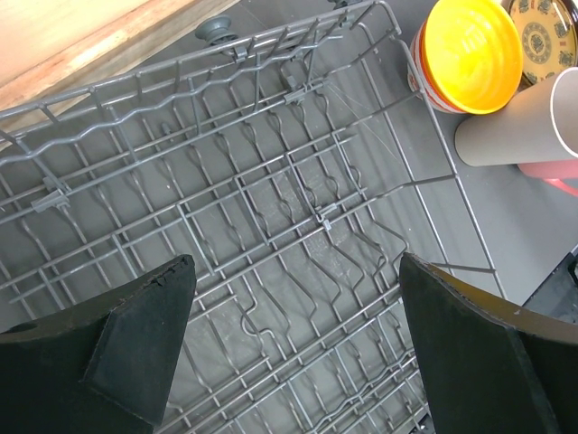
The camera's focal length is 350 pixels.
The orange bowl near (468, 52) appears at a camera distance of 15.2 inches.
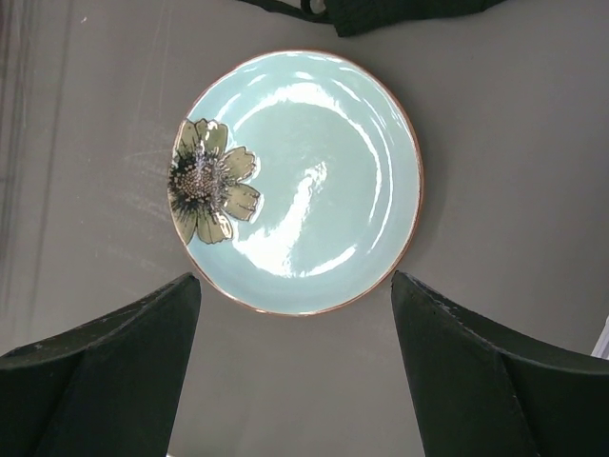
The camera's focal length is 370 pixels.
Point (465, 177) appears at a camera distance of 10.6 inches.
